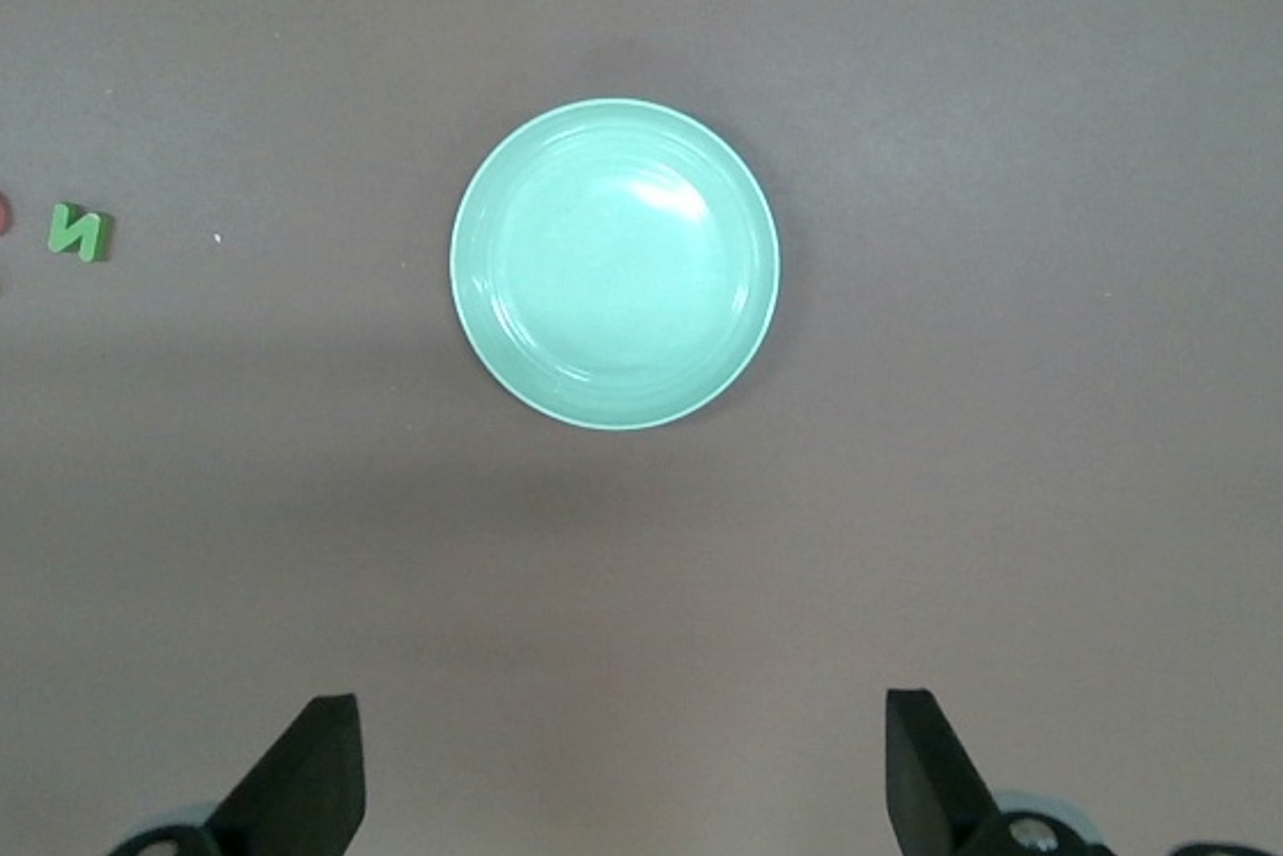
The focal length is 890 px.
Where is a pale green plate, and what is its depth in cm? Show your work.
Pixel: (613, 232)
Endpoints: (615, 99), (615, 428)
Span in pixels = 428 − 99 = 329 px
True span ≈ 19.8 cm
Depth = focal length × true span / span in pixels = 890 × 19.8 / 329 = 53.6 cm
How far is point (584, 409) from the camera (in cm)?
55.8
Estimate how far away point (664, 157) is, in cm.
53.9
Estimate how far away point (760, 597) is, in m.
0.595
